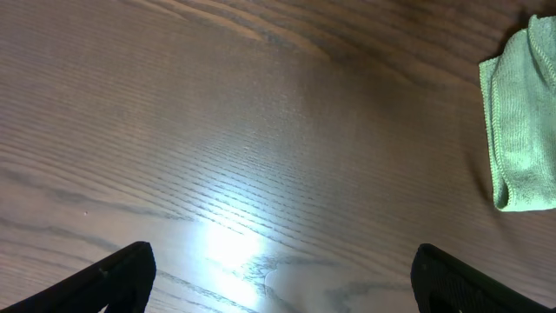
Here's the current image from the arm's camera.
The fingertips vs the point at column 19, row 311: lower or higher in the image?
Higher
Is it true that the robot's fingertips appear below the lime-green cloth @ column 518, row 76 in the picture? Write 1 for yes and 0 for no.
1
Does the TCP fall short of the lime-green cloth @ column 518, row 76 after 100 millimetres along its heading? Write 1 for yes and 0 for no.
1
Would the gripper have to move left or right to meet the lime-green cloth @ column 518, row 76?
Right
